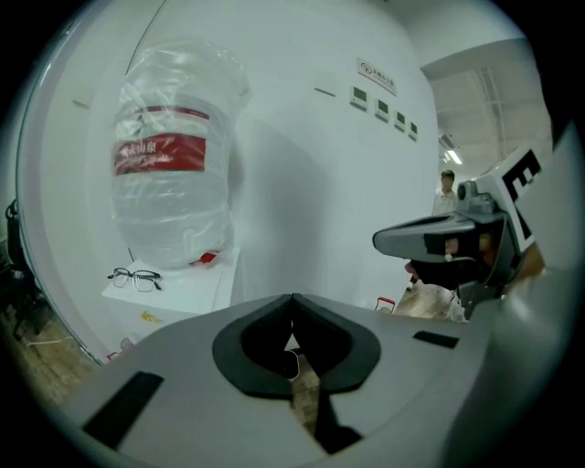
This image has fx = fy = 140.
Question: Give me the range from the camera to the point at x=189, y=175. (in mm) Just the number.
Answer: 173

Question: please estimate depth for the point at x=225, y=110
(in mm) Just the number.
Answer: 189

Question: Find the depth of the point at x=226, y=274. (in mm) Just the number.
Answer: 259

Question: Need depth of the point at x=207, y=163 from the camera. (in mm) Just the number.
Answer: 189

